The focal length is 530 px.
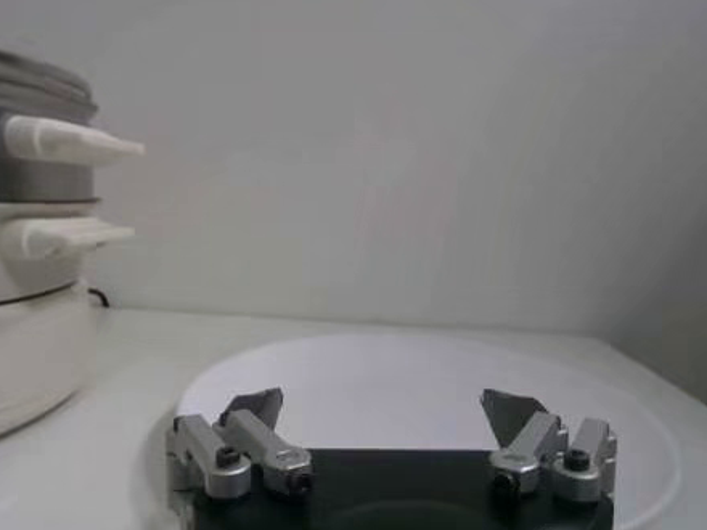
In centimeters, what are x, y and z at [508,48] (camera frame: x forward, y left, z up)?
(62.3, -18.3, 25.5)

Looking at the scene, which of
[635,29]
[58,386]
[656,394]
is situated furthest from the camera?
[635,29]

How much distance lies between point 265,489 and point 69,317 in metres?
0.287

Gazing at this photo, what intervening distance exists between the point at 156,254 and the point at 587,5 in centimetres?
60.1

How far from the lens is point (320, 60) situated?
63.2 centimetres

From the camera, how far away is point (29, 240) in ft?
1.003

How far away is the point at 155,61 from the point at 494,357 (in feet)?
1.706

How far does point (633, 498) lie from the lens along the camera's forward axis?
0.260 m

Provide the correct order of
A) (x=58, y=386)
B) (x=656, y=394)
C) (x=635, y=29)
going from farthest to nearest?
(x=635, y=29) > (x=656, y=394) > (x=58, y=386)

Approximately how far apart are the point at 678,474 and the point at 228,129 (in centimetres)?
56.8

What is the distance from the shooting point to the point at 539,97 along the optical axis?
0.630 metres

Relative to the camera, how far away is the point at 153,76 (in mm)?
642

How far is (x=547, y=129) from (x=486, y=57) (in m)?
0.113

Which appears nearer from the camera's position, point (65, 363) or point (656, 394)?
point (65, 363)

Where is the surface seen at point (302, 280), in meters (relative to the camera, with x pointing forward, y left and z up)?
(0.671, 0.064, -0.019)

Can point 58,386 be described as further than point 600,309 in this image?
No

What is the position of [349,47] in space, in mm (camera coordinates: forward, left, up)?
(628, 5, 258)

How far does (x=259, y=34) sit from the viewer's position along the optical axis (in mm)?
631

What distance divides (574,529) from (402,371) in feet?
1.140

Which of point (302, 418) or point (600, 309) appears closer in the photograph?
point (302, 418)

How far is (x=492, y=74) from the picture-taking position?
628 millimetres

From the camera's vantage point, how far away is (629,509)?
0.818ft

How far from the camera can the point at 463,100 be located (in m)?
0.633
